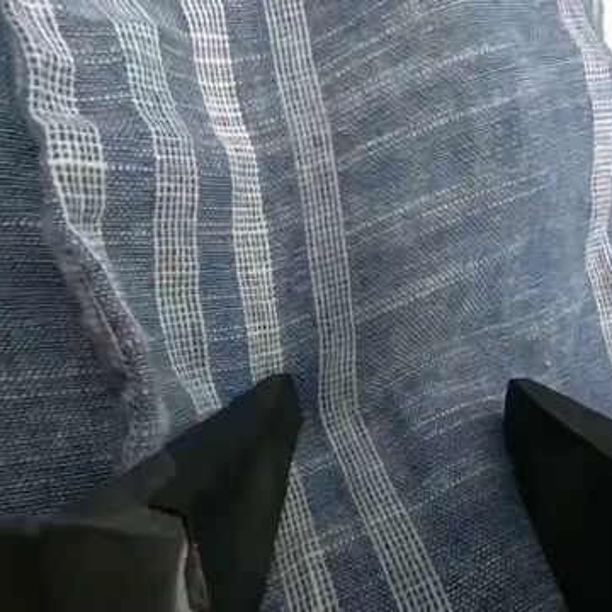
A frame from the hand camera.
**To point the jaws dead-on at the striped cloth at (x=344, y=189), how much should they move horizontally and vertically in the gripper's frame?**
Adjust 10 millimetres left and 41 millimetres up.

**how far till the fingertips are even with the striped cloth**
Close to 14 millimetres.

